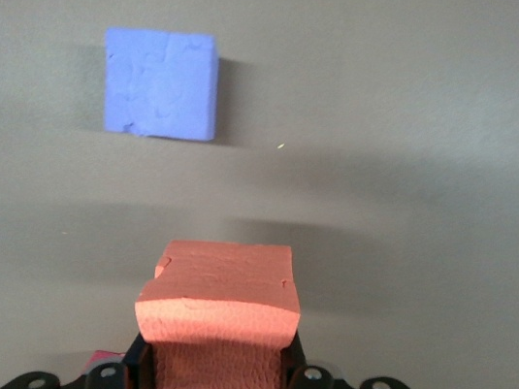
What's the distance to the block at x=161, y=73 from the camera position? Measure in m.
Estimated at 0.216 m.
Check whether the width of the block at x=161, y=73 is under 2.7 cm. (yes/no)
no
